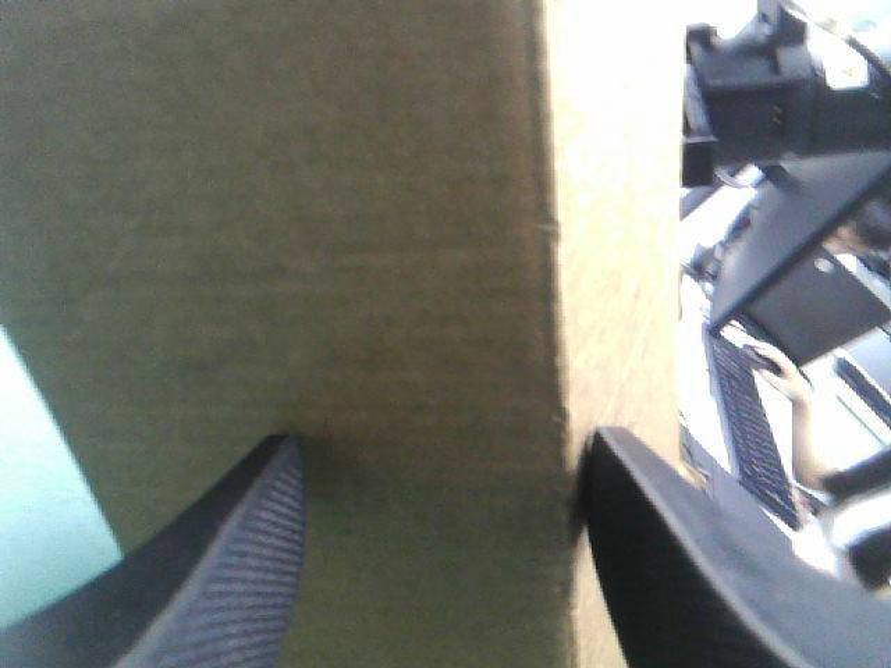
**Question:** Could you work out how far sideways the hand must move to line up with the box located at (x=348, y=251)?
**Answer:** Maybe 15 mm left.

